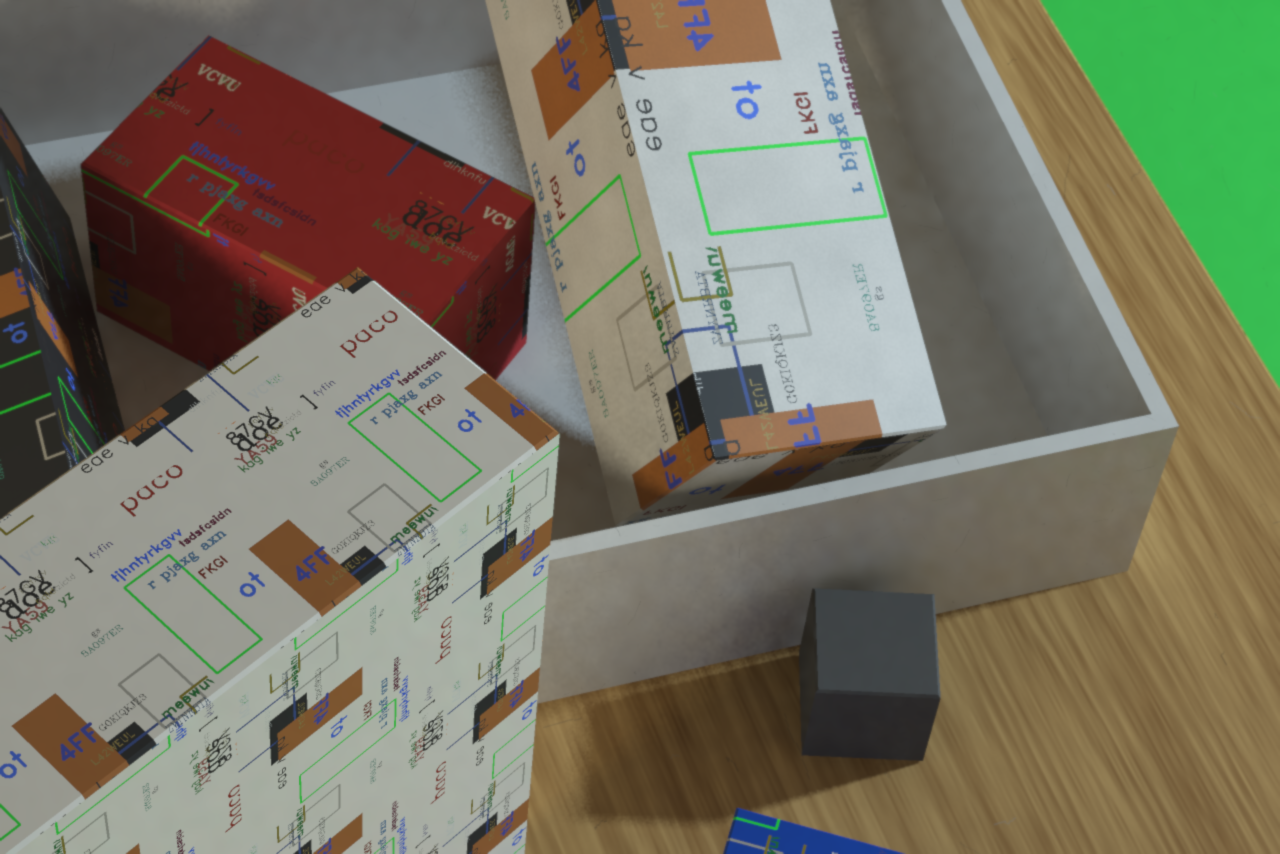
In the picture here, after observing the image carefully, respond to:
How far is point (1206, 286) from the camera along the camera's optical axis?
1018mm

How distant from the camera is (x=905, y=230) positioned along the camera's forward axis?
1019mm

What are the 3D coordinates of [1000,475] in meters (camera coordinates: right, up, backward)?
(0.105, -0.014, -0.876)

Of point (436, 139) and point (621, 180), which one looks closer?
point (621, 180)

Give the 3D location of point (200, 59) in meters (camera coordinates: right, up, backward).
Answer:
(-0.138, 0.115, -0.945)

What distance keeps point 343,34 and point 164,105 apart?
0.103 metres

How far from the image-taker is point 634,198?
86.2 centimetres

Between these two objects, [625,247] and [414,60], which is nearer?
[625,247]

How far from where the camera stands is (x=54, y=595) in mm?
553

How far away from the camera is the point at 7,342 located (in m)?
0.851

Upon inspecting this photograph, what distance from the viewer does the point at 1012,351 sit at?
38.80 inches

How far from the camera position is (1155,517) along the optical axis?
957 millimetres

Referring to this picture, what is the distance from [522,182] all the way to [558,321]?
0.202ft

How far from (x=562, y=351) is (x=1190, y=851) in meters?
0.256

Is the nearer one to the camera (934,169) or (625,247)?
(625,247)

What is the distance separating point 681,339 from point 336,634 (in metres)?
0.297

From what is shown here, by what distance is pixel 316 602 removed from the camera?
55.6 cm
